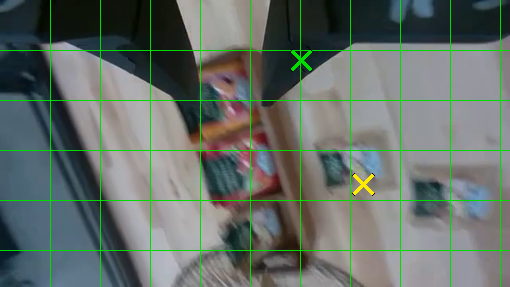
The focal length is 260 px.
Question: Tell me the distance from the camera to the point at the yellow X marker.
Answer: 29.0 centimeters

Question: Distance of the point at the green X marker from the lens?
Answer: 6.6 centimeters

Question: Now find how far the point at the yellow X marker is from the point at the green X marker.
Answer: 25.9 centimeters

